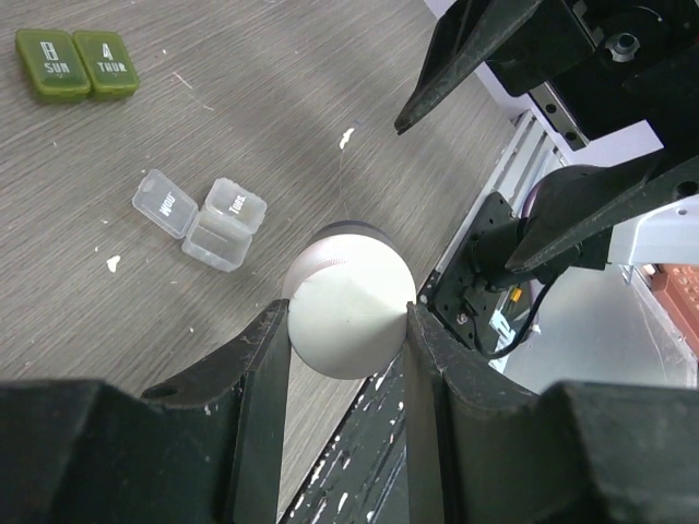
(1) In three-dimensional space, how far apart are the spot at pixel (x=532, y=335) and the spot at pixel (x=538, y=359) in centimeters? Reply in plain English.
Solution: The spot at pixel (x=532, y=335) and the spot at pixel (x=538, y=359) sit about 2.8 cm from each other.
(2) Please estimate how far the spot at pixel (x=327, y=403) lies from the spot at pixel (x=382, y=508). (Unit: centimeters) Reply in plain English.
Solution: A straight line from the spot at pixel (x=327, y=403) to the spot at pixel (x=382, y=508) would be 9.0 cm long.
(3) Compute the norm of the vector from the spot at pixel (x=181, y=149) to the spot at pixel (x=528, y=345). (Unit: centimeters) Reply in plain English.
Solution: Straight-line distance, the spot at pixel (x=181, y=149) to the spot at pixel (x=528, y=345): 40.5 cm.
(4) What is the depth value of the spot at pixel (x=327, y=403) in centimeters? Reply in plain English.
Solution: The distance from the camera to the spot at pixel (x=327, y=403) comes out to 32.0 cm.
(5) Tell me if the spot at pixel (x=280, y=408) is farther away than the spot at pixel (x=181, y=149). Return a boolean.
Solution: false
